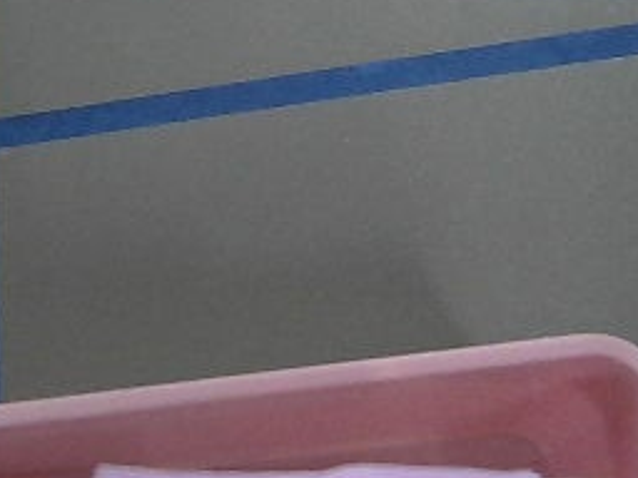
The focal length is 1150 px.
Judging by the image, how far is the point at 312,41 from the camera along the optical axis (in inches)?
13.95

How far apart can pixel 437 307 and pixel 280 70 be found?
0.09 meters

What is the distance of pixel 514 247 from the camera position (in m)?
0.34

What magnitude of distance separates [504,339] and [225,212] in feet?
0.29

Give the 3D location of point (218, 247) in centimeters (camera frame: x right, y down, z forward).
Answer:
(-3.0, 0.2, 34.1)

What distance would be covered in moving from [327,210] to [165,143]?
0.177 feet

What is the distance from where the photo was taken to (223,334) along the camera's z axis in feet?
1.10

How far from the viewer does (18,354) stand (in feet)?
1.10

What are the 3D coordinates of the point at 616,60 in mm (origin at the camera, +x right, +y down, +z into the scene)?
(90, -54, 349)

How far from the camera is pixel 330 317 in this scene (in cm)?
33.5

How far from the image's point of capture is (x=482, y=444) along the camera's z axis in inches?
12.66

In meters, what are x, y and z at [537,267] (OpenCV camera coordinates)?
(0.062, 0.008, 0.337)

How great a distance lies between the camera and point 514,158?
0.34 meters

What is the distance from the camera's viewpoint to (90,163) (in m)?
0.35

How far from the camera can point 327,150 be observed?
346mm
